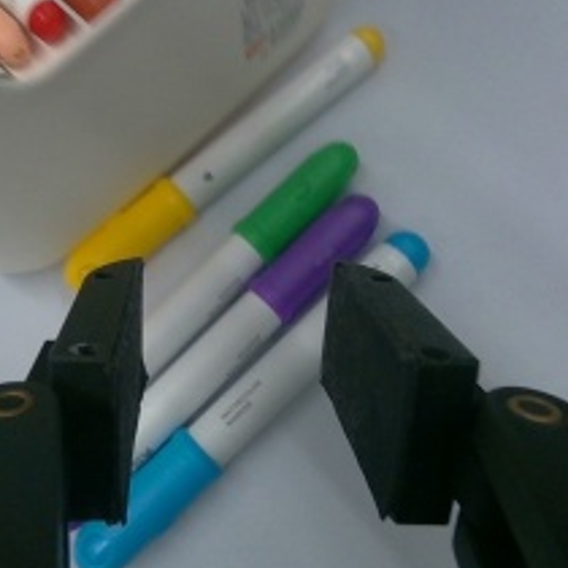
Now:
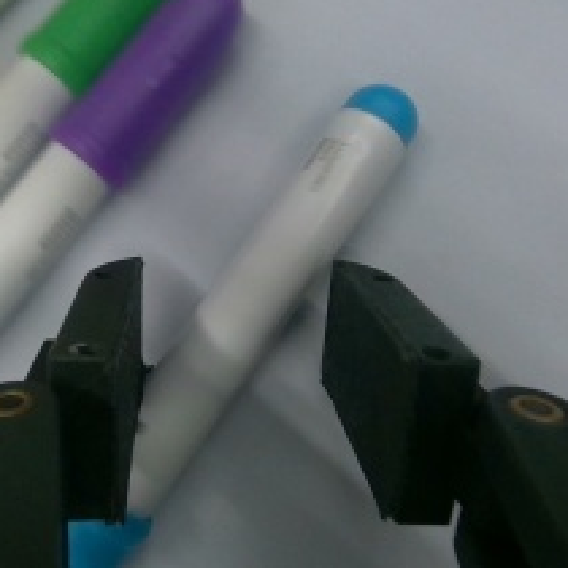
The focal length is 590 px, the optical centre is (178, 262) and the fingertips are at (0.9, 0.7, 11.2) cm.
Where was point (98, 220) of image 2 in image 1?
[276, 344]
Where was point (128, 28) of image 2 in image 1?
[302, 223]
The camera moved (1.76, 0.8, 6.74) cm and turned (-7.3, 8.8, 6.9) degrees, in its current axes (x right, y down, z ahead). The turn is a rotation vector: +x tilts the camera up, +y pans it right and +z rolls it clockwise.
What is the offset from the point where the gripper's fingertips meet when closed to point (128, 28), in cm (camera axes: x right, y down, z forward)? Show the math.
Same point in image 1: (302, 223)
Lens distortion: small
Corrected for the turn = (302, 223) rotated by (7.3, -8.8, -6.9) degrees = (201, 139)
Disparity in y = 139 − 28 = 111 px
Pixels from centre = 139 − 262 = -123 px
Depth = (focal length × move down − pixels from centre × move ahead) / disparity = (590 × 0.8 − (-123) × 6.74) / 111 = (472 − (-829.02)) / 111 = 1301.02 / 111 = 11.7 cm
Right of the camera = (x − centre x) × depth / focal length = (128 − 178) × 11.7 / 590 = -1.0 cm
Down from the camera = (y − centre y) × depth / focal length = (28 − 262) × 11.7 / 590 = -4.6 cm
From the fingertips = (right, down, depth) − fingertips = (-1.0, -4.6, 11.7) − (0.9, 0.7, 11.2) = (-1.9, -5.3, 0.5) cm
Would closing now pinch that exact spot? no
